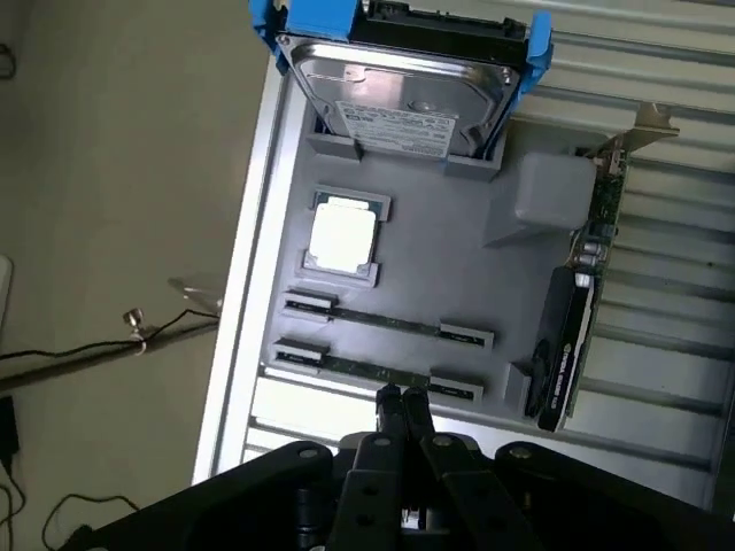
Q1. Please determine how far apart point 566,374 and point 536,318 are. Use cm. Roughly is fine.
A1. Just about 7 cm.

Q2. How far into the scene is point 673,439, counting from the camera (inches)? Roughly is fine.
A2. That's 12 in.

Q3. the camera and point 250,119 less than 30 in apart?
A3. nope

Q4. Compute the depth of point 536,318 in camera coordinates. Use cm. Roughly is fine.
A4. Looks like 31 cm.

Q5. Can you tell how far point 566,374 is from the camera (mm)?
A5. Around 241 mm.

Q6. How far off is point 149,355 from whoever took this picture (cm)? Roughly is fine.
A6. That's 127 cm.

